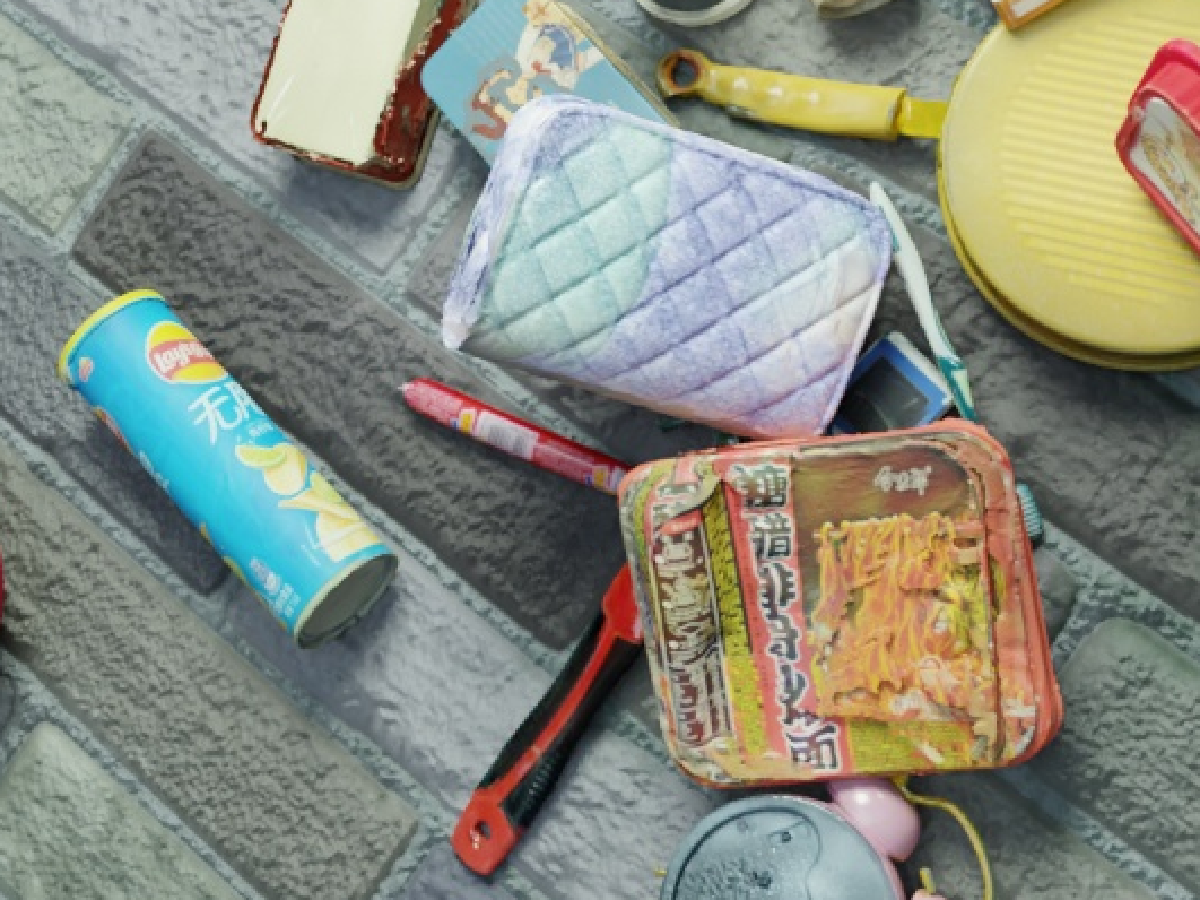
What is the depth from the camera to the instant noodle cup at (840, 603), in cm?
97.6
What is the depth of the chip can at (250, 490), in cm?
112.0
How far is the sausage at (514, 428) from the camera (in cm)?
109.5
